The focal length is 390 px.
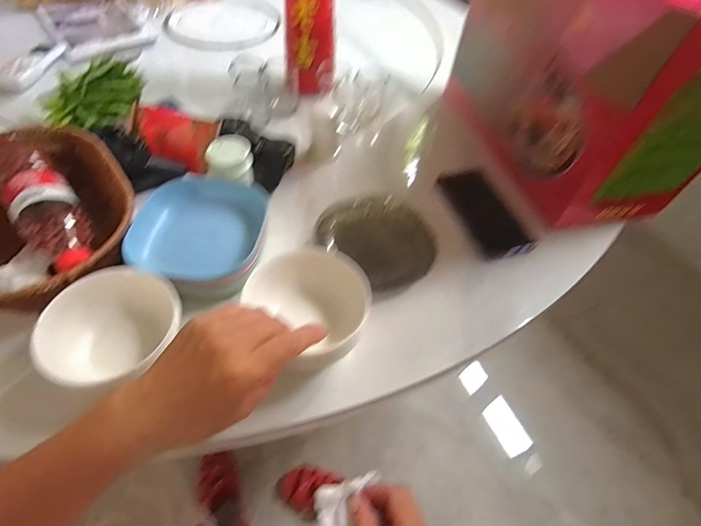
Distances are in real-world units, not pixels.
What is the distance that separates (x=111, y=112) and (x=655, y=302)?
5.428 ft

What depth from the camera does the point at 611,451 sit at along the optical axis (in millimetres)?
1202

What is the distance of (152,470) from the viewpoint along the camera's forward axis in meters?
0.647

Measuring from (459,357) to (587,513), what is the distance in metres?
0.978

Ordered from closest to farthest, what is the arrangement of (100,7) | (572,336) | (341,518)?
(341,518), (100,7), (572,336)

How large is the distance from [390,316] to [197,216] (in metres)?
0.260

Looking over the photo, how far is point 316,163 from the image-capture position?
0.599 meters

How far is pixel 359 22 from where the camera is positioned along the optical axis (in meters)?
0.988

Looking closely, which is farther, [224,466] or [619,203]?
[224,466]

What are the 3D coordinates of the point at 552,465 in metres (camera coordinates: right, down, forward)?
(0.616, 0.617, 1.175)

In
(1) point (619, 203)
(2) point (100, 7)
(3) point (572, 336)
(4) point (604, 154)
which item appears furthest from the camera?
(3) point (572, 336)

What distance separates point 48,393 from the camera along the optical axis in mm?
375

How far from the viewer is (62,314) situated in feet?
1.143

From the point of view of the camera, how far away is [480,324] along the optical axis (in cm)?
43.2

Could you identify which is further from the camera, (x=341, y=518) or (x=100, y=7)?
(x=100, y=7)

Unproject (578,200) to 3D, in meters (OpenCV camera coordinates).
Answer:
(0.291, -0.080, 0.493)

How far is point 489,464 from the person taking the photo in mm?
1052

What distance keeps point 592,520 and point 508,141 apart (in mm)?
1031

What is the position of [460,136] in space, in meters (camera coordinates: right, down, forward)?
(0.204, -0.234, 0.713)

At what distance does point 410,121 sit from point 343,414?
0.554m

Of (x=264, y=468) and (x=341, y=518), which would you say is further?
(x=264, y=468)

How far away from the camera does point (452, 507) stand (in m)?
1.015

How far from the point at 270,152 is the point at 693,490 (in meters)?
1.372
